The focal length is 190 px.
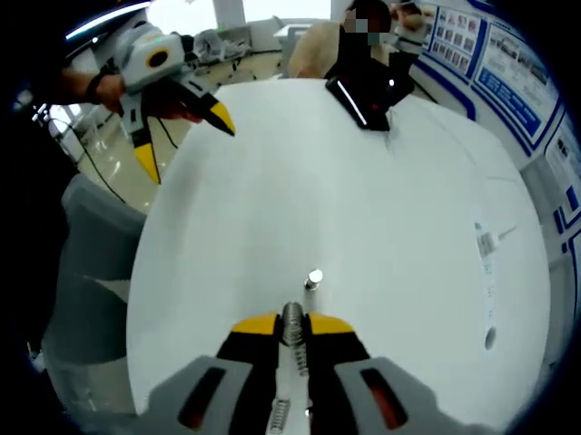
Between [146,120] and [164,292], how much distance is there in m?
0.21

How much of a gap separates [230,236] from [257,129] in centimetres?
21.9

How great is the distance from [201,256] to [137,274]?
12.3 centimetres

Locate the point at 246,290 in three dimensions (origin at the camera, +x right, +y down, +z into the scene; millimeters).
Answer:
(-54, 75, 203)

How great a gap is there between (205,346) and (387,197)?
31.3cm

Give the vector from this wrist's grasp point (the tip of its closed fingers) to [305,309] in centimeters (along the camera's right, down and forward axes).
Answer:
(0.9, 3.1, 6.7)

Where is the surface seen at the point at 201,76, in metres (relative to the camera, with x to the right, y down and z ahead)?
(-1.639, -2.647, 2.325)

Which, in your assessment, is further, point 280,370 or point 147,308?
point 147,308

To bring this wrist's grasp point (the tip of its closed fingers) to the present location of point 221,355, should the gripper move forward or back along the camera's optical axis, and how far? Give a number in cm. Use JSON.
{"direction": "back", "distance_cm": 6.9}

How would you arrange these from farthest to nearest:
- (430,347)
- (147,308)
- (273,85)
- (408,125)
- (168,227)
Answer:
(273,85), (408,125), (168,227), (147,308), (430,347)

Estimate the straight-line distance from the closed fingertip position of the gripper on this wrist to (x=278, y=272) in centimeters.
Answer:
9.0

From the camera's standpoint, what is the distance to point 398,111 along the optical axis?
0.37m

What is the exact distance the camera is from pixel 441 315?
0.17 m

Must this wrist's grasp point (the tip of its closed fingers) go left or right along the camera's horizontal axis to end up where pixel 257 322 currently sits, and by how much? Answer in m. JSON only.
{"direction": "left", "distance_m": 0.023}

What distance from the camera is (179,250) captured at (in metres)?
0.22

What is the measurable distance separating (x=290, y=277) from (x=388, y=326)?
132 millimetres

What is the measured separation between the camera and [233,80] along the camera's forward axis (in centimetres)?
203.5

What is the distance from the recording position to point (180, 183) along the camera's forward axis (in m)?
0.27

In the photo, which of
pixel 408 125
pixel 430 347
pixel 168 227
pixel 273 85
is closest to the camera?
pixel 430 347

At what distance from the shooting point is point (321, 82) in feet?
1.39

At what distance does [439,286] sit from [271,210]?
0.838 feet

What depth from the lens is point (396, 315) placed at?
0.18 metres

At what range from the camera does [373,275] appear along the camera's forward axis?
8.13 inches

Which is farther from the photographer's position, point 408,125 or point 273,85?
point 273,85

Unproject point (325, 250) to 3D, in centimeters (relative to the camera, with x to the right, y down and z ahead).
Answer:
(3.7, 3.1, 22.2)

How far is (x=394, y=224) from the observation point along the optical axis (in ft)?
0.77

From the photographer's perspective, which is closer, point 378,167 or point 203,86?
point 203,86
